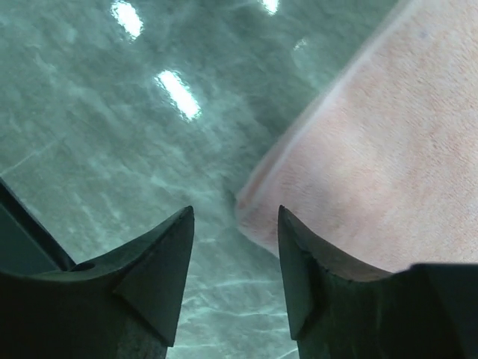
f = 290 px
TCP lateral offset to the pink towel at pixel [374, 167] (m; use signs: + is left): -0.077
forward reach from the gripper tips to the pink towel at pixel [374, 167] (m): 0.027
